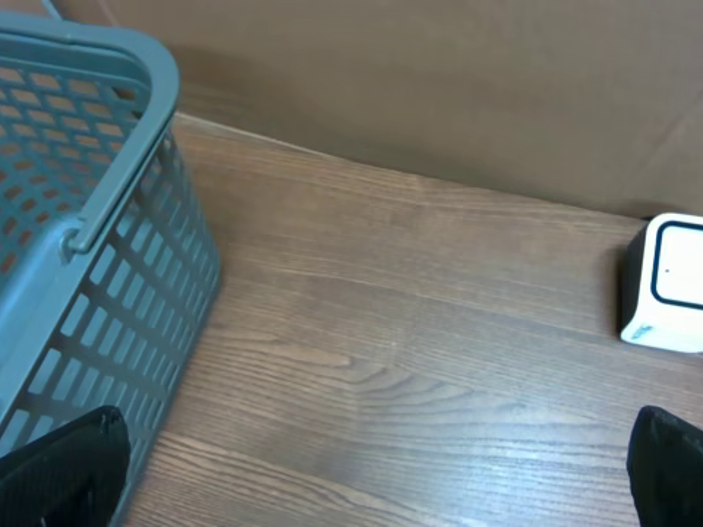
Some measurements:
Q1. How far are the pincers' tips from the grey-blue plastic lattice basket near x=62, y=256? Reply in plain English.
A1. roughly 25.7 centimetres

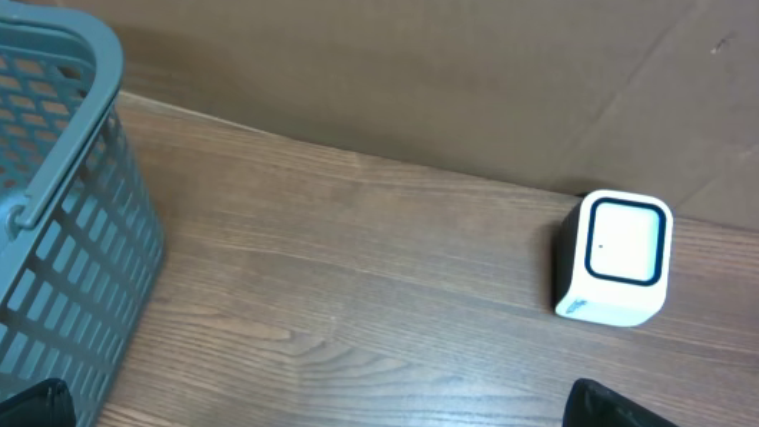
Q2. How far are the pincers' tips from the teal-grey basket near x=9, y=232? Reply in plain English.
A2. roughly 25.8 centimetres

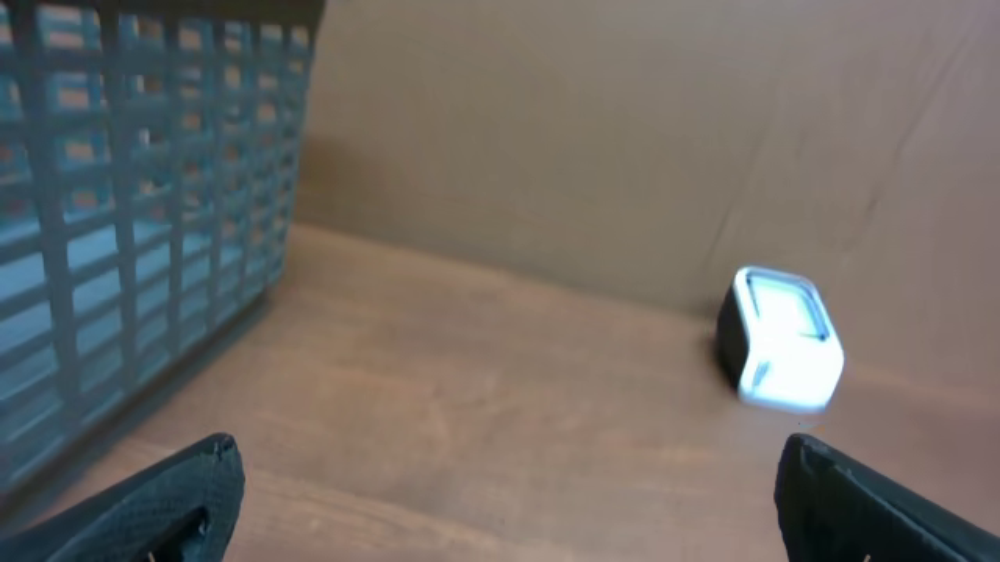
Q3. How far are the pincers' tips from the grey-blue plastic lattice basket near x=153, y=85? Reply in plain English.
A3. roughly 25.0 centimetres

